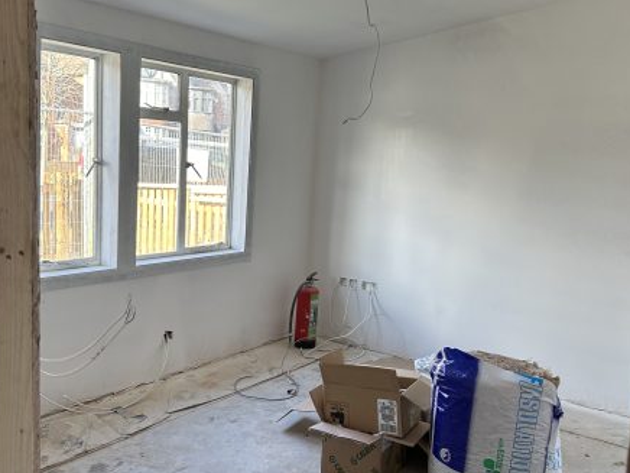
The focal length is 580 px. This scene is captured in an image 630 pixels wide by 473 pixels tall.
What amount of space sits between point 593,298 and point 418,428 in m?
1.71

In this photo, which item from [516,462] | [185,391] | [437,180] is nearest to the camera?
[516,462]

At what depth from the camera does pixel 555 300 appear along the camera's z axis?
409cm

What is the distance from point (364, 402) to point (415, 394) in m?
0.27

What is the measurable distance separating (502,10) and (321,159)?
1.88 meters

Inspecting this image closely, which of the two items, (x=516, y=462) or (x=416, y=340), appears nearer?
(x=516, y=462)

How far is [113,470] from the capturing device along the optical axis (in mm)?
2835

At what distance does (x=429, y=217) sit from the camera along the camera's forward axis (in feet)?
15.2

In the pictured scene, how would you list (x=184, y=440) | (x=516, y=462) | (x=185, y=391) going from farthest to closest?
(x=185, y=391)
(x=184, y=440)
(x=516, y=462)

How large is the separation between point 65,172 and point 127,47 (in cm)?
84

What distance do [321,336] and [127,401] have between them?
206cm

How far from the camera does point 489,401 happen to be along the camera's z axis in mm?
2458

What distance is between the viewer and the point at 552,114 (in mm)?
4023

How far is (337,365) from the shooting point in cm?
302

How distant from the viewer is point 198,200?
430 cm

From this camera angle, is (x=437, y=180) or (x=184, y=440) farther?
(x=437, y=180)

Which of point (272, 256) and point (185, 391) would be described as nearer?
point (185, 391)

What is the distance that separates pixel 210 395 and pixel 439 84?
282cm

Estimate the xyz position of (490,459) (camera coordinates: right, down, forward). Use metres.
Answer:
(0.74, 0.94, 2.49)

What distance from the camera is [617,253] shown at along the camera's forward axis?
12.6 feet

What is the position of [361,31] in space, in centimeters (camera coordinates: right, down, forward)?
(34, -150, 430)

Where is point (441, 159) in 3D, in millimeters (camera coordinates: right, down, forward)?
(974, -590, 4529)

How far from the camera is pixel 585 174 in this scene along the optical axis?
3930 millimetres
